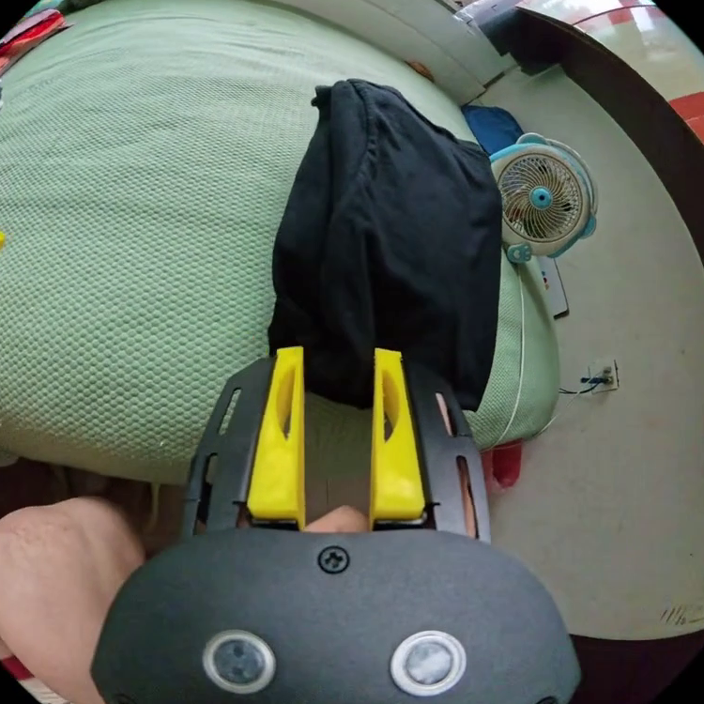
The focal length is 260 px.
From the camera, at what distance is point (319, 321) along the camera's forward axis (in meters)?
0.182

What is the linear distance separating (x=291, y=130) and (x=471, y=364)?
38.8 centimetres

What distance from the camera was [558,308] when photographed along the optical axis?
755 mm

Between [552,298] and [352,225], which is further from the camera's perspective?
[552,298]

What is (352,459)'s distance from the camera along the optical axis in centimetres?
28.1

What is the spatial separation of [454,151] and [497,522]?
1157 mm

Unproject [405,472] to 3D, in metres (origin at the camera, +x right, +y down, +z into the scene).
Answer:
(0.015, 0.033, 0.068)

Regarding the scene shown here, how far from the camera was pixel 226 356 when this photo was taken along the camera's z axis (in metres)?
0.206

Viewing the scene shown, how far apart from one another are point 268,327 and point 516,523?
1.114 metres

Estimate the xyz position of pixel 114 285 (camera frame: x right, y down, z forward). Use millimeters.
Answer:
(-198, -58, 162)

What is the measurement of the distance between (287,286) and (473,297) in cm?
18.8

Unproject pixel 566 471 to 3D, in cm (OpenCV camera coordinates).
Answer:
(76.6, 41.4, 68.6)

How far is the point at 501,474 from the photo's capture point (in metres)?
0.750

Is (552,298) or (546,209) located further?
(552,298)

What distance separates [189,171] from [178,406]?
9.57 inches

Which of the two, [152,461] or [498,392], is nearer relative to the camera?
[152,461]

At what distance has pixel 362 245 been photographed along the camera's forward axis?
0.174 m

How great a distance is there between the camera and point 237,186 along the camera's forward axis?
0.238m

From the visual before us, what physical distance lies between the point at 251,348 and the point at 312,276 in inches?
3.41

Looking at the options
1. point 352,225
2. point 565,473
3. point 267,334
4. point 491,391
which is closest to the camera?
point 352,225

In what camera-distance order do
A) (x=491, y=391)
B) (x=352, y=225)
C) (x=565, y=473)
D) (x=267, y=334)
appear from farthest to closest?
(x=565, y=473) > (x=491, y=391) > (x=267, y=334) > (x=352, y=225)

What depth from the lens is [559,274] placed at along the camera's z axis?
76.8 cm

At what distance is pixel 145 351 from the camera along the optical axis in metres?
0.170
